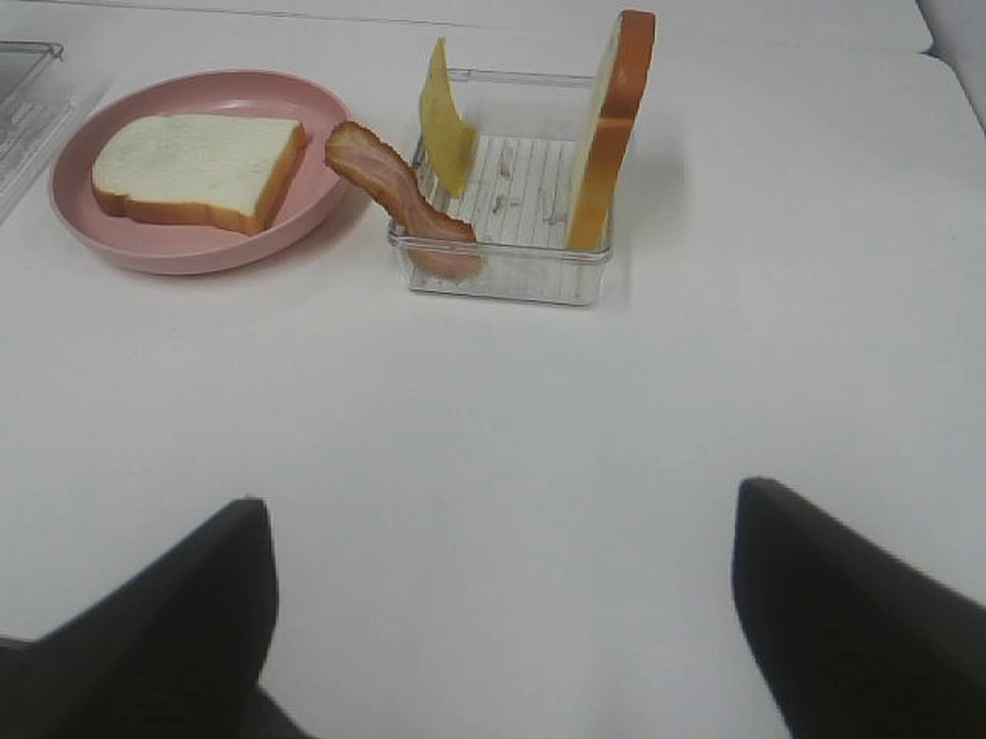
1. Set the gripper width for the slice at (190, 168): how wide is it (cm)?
13.2
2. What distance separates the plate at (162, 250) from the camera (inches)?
20.0
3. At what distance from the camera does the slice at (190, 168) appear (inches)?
20.7
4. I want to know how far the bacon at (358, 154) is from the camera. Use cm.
44.7
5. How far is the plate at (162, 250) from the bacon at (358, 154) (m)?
0.159
